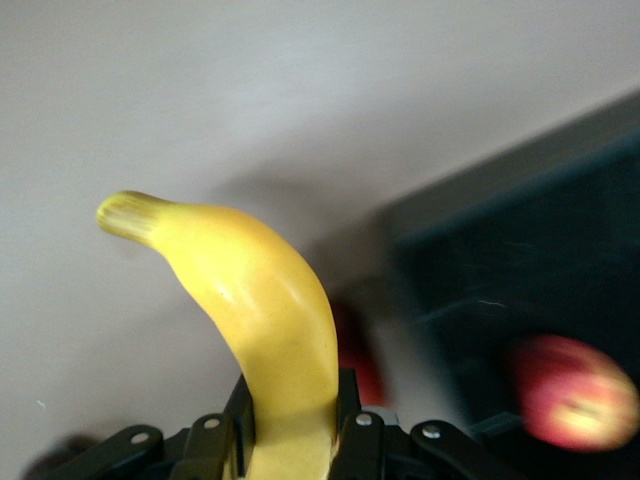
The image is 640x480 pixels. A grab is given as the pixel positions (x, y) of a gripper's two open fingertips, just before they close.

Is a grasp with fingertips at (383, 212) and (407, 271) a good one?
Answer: Yes

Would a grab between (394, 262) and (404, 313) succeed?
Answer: No

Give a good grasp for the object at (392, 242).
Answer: [[393, 223], [404, 259]]

